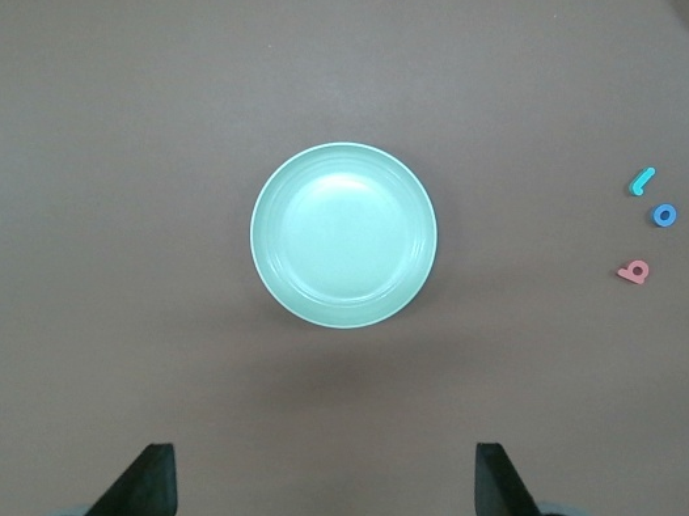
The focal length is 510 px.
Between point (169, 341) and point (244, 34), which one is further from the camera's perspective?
point (169, 341)

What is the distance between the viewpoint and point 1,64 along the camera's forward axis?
544 mm

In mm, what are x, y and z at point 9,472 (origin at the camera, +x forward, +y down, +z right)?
(614, 257, -401)

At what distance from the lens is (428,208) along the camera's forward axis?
1.751 feet

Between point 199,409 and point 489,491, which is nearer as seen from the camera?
point 489,491

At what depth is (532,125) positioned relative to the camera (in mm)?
543

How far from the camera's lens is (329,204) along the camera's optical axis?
0.556 m

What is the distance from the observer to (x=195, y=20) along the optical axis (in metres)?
0.534

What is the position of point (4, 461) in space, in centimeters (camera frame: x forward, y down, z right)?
(61.2, 24.4, -40.6)

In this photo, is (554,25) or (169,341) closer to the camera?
(554,25)

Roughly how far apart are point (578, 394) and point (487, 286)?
0.569ft

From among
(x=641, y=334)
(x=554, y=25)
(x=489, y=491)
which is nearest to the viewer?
(x=489, y=491)

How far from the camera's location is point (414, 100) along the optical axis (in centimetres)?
54.2

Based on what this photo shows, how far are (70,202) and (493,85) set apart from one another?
47.8 cm

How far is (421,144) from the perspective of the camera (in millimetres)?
549

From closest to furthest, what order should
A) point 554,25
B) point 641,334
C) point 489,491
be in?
point 489,491 → point 554,25 → point 641,334

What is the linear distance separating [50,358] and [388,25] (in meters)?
0.531

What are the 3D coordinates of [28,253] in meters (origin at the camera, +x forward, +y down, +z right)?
(0.574, -0.005, -0.353)

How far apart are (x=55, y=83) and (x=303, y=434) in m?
0.475

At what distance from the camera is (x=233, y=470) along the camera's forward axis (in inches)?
23.96

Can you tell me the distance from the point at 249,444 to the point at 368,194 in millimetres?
326

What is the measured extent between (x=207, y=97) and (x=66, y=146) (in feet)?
0.536

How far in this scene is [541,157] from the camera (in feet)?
1.799
